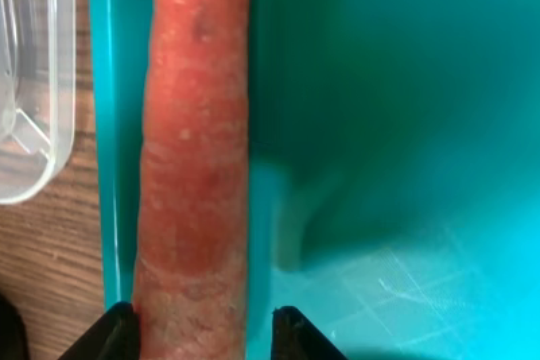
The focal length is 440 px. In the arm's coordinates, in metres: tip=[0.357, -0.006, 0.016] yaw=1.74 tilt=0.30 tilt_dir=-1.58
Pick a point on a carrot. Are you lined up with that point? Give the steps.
Carrot: at (193, 229)
Where the gripper would land: (203, 324)
Error right in the image ≈ -0.002 m
Error up in the image ≈ 0.026 m
Image right, in the arm's axes = (cos(yaw), sin(yaw)) = (cos(1.74), sin(1.74)) = (-0.168, 0.986)
Image up, in the arm's axes = (-sin(yaw), cos(yaw)) = (-0.986, -0.168)
Move = error right × image right + error up × image up = -0.002 × (-0.168, 0.986) + 0.026 × (-0.986, -0.168) = (-0.025, -0.006) m
Goal = tip + move = (0.357, -0.006) + (-0.025, -0.006) = (0.332, -0.012) m
Length of the move = √((-0.025)² + (-0.006)²) = 0.026 m
Lined up (within 0.02 m)? 0.026 ≥ 0.02, so no
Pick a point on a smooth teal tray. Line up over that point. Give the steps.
Smooth teal tray: at (443, 34)
Where the gripper would land: (203, 324)
Error right in the image ≈ 0.038 m
Error up in the image ≈ 0.061 m
Image right, in the arm's axes = (cos(yaw), sin(yaw)) = (cos(1.74), sin(1.74)) = (-0.168, 0.986)
Image up, in the arm's axes = (-sin(yaw), cos(yaw)) = (-0.986, -0.168)
Move = error right × image right + error up × image up = 0.038 × (-0.168, 0.986) + 0.061 × (-0.986, -0.168) = (-0.067, 0.027) m
Goal = tip + move = (0.357, -0.006) + (-0.067, 0.027) = (0.290, 0.021) m
Length of the move = √((-0.067)² + 0.027²) = 0.072 m
Already lined up (within 0.02 m)? 0.072 ≥ 0.02, so no
